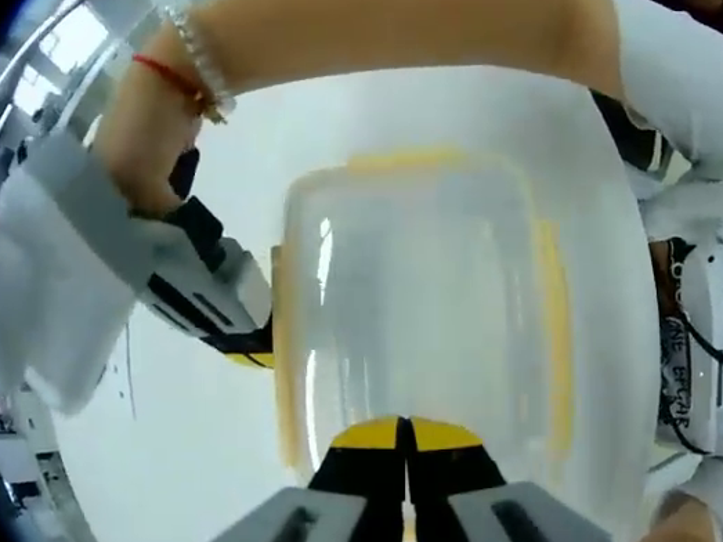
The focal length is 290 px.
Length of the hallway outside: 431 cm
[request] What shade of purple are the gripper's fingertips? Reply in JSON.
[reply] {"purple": false, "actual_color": "yellow"}
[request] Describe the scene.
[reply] A clear plastic container with yellow pieces along its edges sits on a white table. Grippers with yellow tips are near it, and an arm wearing a red bracelet and a beaded one reaches across the top. Parts of a room and some equipment are visible around the table.
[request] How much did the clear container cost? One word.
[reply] Unknown
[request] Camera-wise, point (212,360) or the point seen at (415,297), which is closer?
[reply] the point seen at (415,297)
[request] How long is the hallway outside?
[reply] The hallway outside is 431 cm long.
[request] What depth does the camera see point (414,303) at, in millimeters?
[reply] 205 mm
